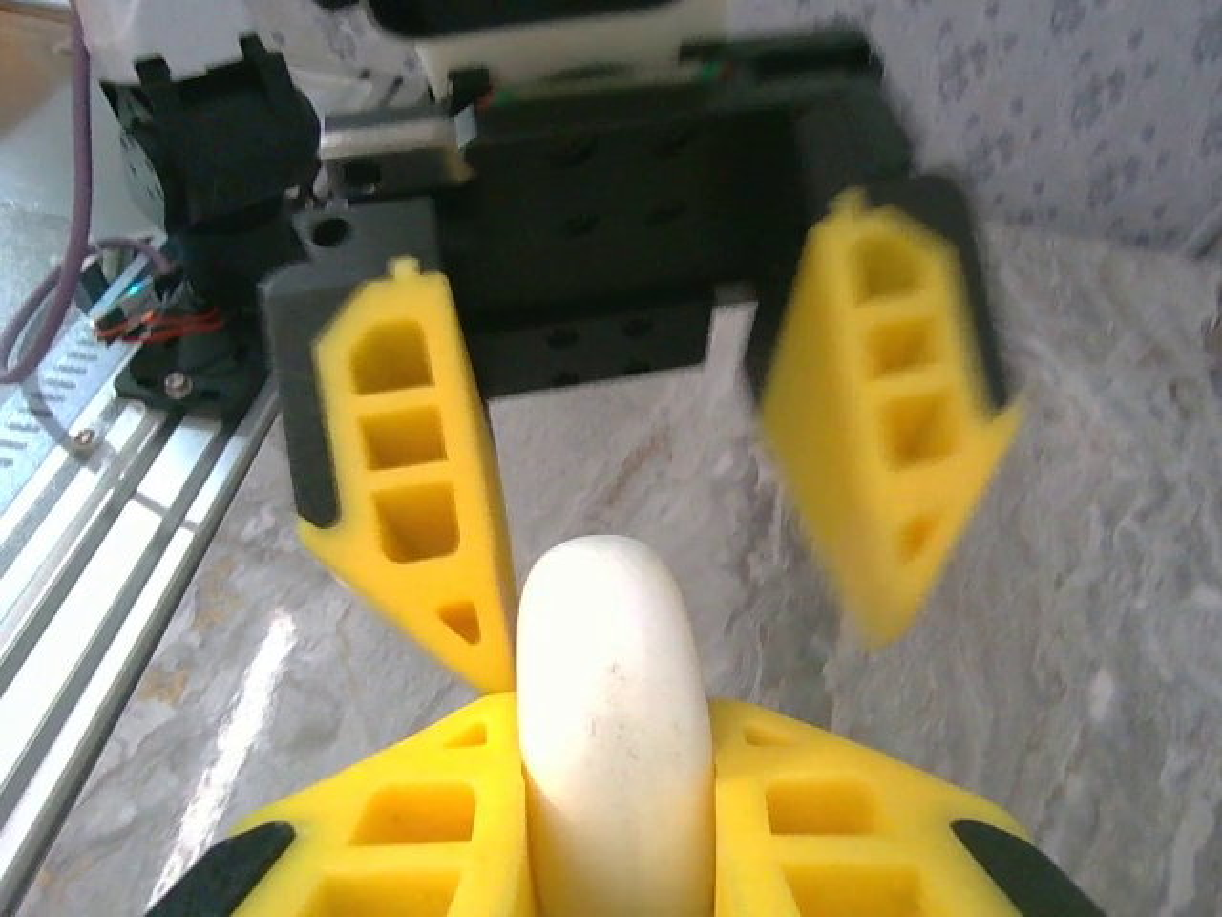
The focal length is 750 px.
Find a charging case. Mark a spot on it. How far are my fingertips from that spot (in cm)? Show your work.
Where the fingertips would meet: at (621, 741), depth ≈ 9.3 cm
Charging case: at (602, 705), depth ≈ 7.2 cm
Ahead = object depth - fingertip depth = 7.2 - 9.3 = -2.1 cm
Right of the fingertips ≈ -0.2 cm
Down from the fingertips ≈ -1.2 cm
Total distance = √(ahead² + right² + down²) = √((-2.1)² + (-0.2)² + (-1.2)²) = 2.4 cm
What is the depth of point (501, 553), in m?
0.109
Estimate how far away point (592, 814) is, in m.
0.069
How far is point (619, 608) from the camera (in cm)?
7.8
